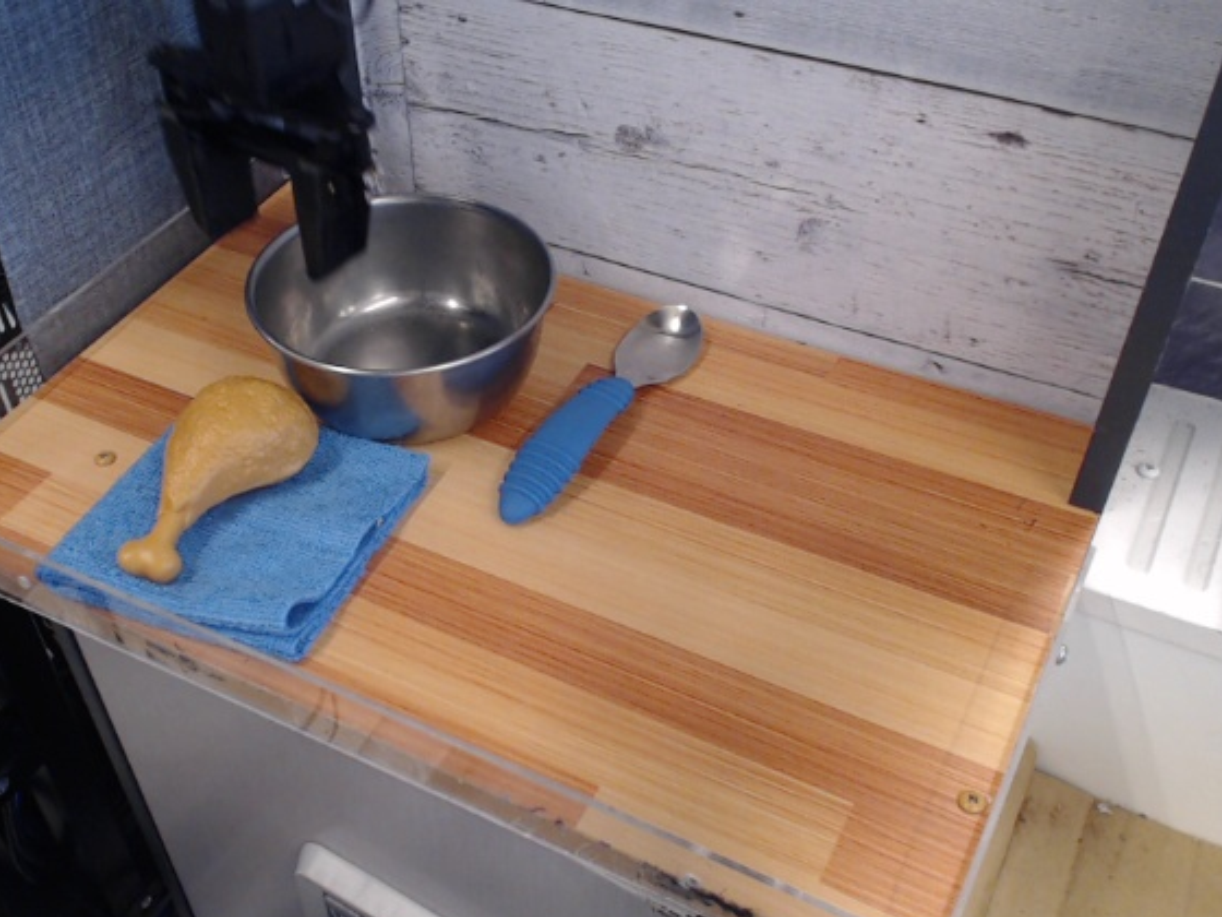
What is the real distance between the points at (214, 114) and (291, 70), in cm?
4.6
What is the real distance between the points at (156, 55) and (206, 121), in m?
0.029
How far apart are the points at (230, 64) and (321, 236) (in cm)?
6.4
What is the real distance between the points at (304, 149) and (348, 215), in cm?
3.0
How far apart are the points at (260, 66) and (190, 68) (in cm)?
4.4
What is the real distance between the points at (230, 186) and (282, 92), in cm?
6.5
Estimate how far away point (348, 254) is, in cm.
49.8
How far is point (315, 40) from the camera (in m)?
0.461
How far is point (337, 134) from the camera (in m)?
0.463
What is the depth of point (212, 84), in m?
0.463
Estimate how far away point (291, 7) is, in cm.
44.6
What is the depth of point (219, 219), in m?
0.514
